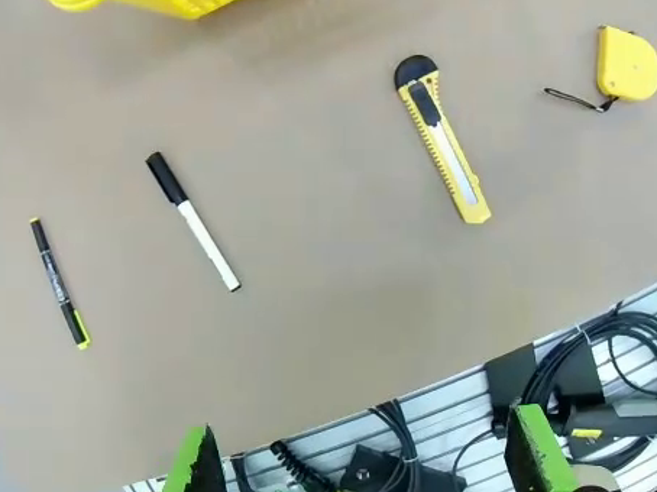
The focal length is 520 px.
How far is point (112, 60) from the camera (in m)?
0.421
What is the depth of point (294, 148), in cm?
42.4
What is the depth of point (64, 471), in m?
0.501
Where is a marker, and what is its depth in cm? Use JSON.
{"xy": [158, 164], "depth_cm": 42.6}
